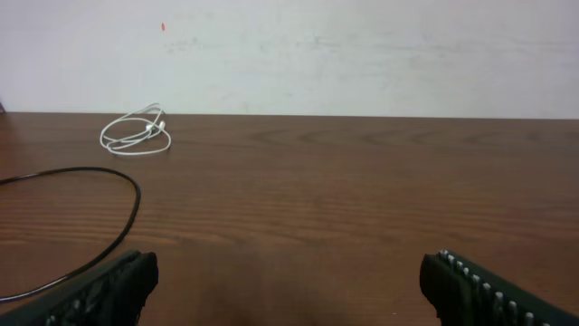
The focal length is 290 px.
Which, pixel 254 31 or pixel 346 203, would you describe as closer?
pixel 346 203

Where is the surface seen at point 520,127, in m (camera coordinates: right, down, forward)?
(0.471, -0.075, 0.598)

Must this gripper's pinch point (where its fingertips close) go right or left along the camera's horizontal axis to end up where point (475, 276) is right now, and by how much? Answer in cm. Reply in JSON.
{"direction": "right", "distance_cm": 4.7}

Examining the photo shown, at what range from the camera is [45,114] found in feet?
1.932

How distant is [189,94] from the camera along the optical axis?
584 millimetres

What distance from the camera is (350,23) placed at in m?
0.523

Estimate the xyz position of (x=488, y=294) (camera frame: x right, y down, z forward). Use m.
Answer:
(0.045, 0.030, 0.066)

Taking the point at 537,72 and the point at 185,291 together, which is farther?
the point at 537,72

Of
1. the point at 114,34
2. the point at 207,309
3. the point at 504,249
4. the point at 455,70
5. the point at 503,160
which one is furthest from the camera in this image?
the point at 455,70

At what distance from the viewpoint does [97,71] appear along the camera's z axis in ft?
1.827

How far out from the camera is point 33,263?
0.941 ft

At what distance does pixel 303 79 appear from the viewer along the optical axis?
57.1 centimetres

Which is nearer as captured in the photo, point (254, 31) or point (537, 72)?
point (254, 31)

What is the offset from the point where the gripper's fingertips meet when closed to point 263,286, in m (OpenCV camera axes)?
(-0.025, 0.081, 0.178)

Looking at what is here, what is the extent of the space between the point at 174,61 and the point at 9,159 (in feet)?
0.982

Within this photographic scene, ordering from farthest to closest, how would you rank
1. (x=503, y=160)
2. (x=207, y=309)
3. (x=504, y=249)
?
(x=503, y=160)
(x=504, y=249)
(x=207, y=309)

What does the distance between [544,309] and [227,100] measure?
1.910ft

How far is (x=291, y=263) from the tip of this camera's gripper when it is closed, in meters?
0.212

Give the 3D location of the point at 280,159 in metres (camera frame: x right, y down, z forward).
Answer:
(-0.018, -0.006, 0.464)

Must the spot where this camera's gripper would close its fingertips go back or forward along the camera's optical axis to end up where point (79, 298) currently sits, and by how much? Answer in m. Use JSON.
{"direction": "back", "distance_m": 0.032}

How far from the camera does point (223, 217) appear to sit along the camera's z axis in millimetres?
350

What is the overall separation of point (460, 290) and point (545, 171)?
1.725 feet

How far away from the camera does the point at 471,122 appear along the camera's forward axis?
0.609 m

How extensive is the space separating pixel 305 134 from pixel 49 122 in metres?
0.490

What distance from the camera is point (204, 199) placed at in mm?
377

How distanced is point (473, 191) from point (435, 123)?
0.229 m

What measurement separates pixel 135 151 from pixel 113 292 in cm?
45.8
